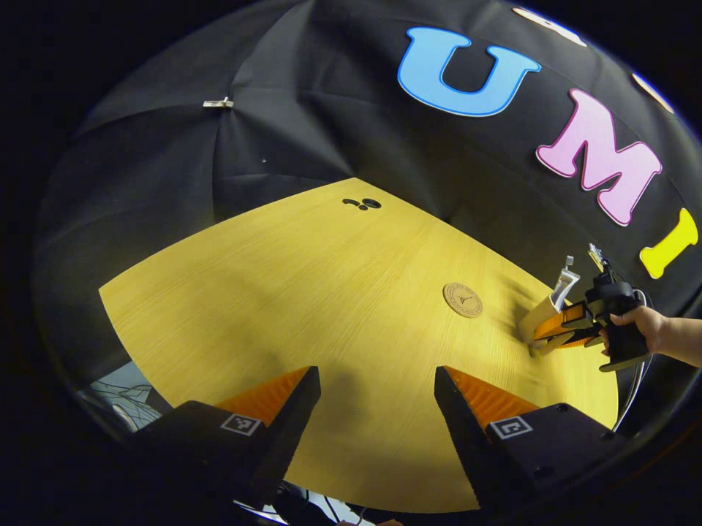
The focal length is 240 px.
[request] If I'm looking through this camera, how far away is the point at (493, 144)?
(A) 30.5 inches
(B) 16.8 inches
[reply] (B) 16.8 inches
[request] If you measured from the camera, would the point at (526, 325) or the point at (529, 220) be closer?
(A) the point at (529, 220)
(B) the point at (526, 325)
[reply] (B) the point at (526, 325)
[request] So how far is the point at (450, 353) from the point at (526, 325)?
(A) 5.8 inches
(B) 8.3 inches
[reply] (B) 8.3 inches
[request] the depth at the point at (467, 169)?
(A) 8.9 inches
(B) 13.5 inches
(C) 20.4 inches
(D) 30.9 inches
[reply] (C) 20.4 inches
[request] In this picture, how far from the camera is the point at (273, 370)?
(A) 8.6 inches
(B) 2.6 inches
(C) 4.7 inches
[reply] (A) 8.6 inches
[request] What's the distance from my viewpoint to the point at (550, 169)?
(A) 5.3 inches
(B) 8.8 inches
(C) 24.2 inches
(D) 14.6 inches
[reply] (D) 14.6 inches
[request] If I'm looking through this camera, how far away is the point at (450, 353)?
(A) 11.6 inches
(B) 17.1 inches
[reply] (A) 11.6 inches
